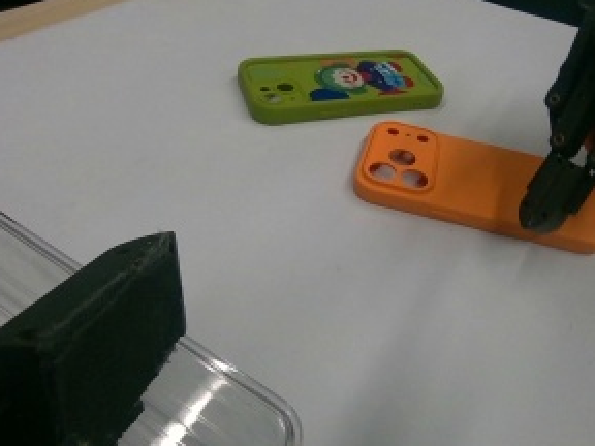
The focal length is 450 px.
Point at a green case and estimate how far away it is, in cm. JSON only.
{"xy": [310, 87], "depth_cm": 33.0}
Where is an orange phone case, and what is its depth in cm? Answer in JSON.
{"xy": [443, 176], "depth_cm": 27.6}
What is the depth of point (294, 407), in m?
0.178
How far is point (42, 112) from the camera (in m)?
0.288
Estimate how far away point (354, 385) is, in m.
0.188
